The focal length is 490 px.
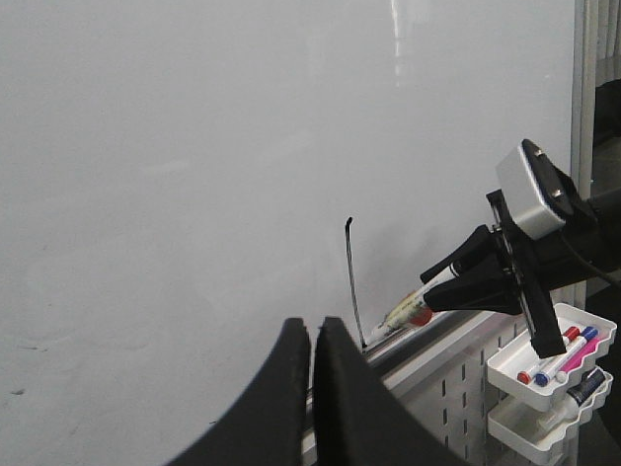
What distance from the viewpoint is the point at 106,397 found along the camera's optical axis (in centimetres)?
32.2

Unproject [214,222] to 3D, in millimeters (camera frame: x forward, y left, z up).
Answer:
(345, 68, 7)

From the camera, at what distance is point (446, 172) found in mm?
506

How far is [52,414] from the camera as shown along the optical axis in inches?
11.96

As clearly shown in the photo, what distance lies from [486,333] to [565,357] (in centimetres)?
12.4

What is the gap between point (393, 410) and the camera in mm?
77

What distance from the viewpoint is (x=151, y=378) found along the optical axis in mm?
340

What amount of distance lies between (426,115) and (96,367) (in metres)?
0.35

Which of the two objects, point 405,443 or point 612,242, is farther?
point 612,242

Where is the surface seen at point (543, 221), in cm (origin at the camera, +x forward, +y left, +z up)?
(28.6, -13.6, 0.7)

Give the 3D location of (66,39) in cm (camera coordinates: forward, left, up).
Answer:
(26.4, 13.2, 10.5)

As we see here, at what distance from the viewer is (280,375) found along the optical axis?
0.09 m

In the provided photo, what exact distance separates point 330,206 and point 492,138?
0.25 m

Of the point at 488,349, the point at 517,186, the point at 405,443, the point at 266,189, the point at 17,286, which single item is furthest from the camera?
the point at 488,349

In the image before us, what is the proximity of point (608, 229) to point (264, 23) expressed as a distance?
278mm

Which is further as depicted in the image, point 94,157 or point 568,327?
point 568,327

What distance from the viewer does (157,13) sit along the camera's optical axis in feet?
0.95

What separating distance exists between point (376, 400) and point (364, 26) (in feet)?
1.22

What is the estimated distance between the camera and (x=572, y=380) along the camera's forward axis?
621 mm

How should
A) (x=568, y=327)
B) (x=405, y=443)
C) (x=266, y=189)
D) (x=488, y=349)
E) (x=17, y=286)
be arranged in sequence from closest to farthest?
(x=405, y=443) → (x=17, y=286) → (x=266, y=189) → (x=488, y=349) → (x=568, y=327)

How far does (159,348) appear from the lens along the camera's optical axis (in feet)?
1.11

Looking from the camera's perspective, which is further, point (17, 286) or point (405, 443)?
point (17, 286)

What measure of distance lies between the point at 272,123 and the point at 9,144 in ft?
0.55
